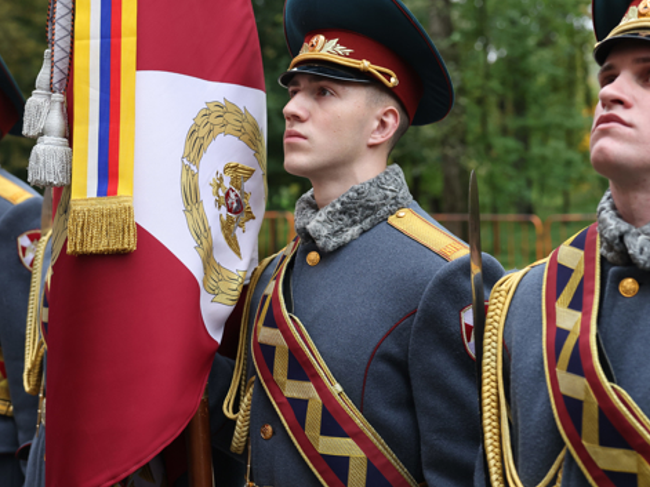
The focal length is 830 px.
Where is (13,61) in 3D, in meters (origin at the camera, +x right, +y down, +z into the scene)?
(-4.61, -2.70, 12.43)

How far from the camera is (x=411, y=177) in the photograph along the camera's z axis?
559 inches

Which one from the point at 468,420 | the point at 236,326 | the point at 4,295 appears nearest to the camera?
the point at 468,420

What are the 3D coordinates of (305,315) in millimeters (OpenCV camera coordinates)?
(-61, 227, 2656)

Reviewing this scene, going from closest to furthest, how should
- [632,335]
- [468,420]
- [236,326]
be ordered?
[632,335]
[468,420]
[236,326]

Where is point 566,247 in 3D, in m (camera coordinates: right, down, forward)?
(0.59, 0.01, 2.02)

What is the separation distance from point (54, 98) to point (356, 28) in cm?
102

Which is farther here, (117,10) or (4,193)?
(4,193)

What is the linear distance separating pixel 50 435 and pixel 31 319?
1054mm

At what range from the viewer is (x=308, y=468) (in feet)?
8.26

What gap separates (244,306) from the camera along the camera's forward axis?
3.01 meters

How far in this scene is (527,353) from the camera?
1.95 meters

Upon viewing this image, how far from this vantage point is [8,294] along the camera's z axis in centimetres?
381

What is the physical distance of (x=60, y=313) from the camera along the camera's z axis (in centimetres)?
264

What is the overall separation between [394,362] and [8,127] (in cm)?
303

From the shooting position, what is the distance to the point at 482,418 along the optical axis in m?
2.03

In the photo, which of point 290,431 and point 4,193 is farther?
point 4,193

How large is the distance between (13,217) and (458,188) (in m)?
9.35

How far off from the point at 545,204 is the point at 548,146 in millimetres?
3965

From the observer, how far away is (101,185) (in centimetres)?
263

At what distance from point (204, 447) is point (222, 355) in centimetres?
42

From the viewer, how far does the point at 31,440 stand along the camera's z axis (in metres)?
3.63

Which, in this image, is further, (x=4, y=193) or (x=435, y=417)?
(x=4, y=193)
